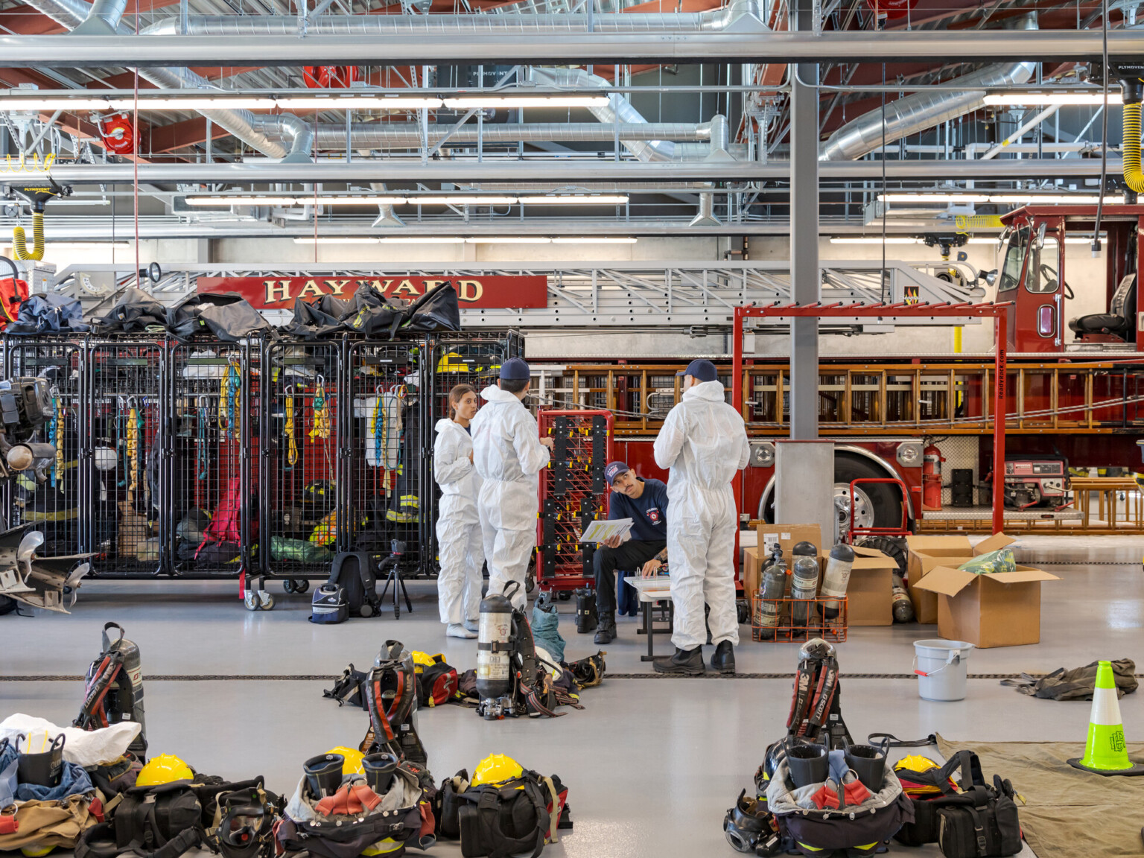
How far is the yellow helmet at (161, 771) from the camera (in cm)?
364.3
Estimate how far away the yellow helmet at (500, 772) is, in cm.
361.1
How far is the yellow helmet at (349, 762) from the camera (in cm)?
360.0
